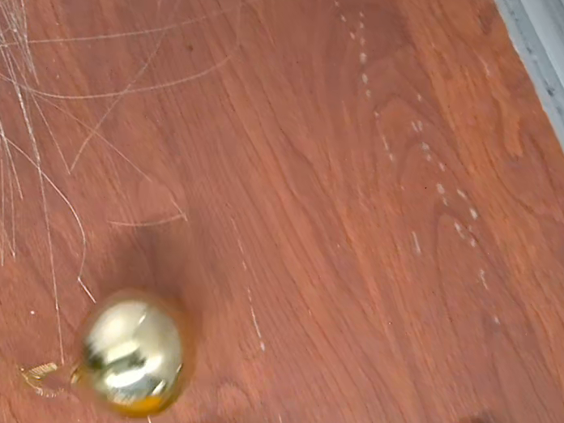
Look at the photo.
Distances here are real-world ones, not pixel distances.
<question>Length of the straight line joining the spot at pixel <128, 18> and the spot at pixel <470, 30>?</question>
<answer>Roughly 18.2 cm</answer>
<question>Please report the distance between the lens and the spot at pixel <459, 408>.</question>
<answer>Roughly 28.7 cm</answer>
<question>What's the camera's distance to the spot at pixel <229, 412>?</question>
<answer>Roughly 27.6 cm</answer>
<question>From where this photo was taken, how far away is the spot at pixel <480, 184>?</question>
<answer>Roughly 30.3 cm</answer>
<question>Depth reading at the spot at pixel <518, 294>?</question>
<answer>Roughly 29.7 cm</answer>
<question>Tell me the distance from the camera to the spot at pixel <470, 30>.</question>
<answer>Roughly 31.3 cm</answer>
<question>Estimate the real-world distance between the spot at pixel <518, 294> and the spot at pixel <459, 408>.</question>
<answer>Roughly 6.1 cm</answer>
